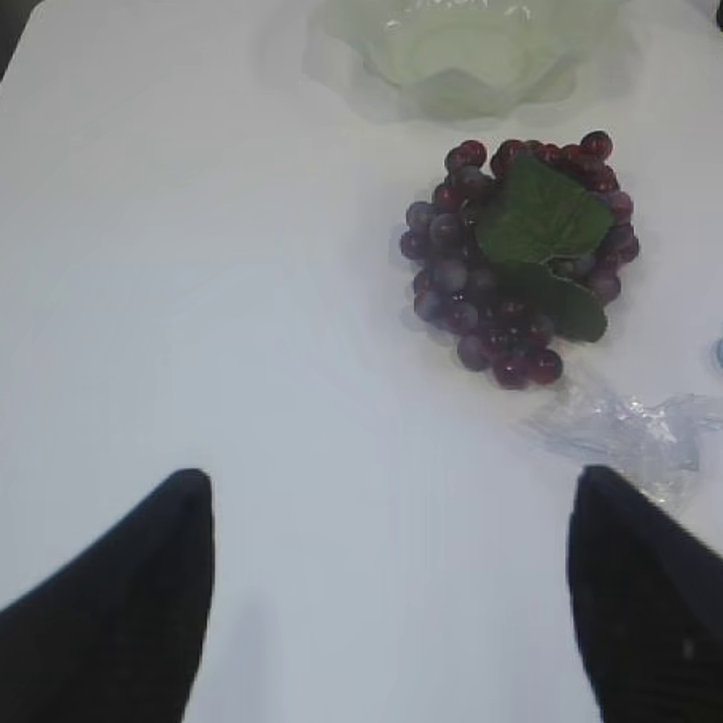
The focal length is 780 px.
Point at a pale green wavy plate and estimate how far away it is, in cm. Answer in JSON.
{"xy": [472, 31], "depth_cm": 61.0}
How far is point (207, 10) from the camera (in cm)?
64.9
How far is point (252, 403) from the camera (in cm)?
41.3
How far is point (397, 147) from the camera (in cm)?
53.8
